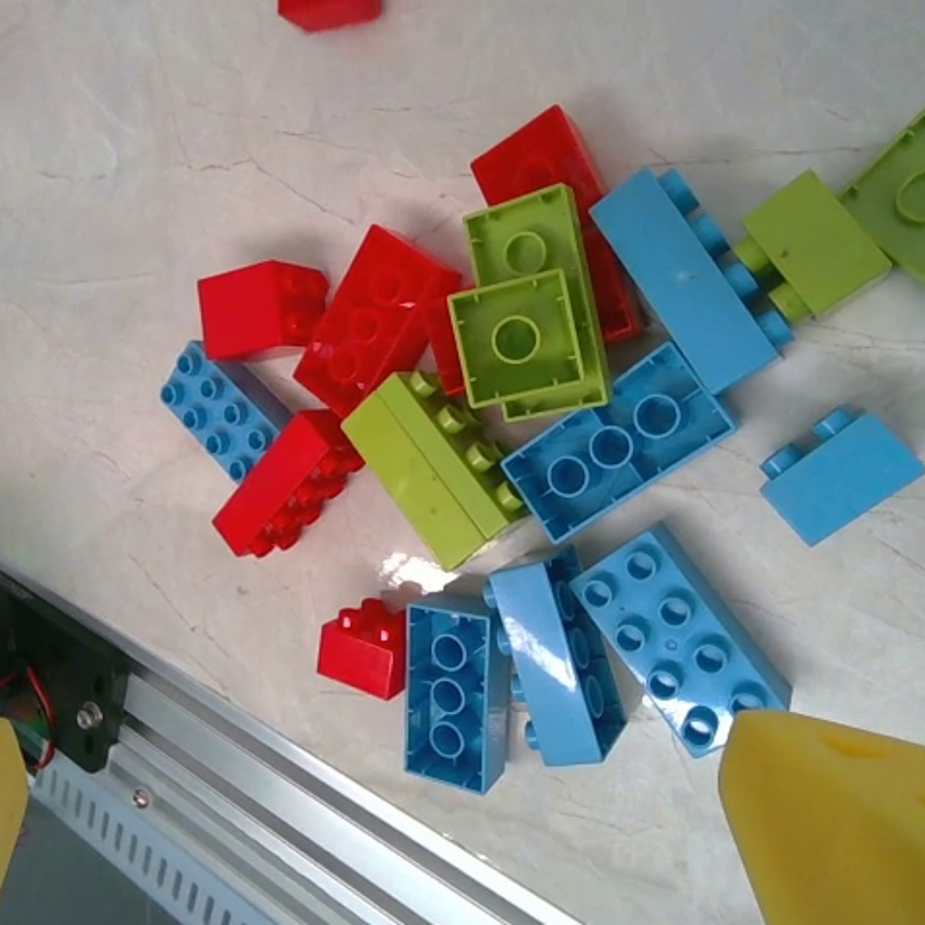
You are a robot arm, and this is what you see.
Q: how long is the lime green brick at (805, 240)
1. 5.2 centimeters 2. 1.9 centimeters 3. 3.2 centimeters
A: 3.
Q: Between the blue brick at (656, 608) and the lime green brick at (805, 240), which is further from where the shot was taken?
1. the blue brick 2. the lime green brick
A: 1.
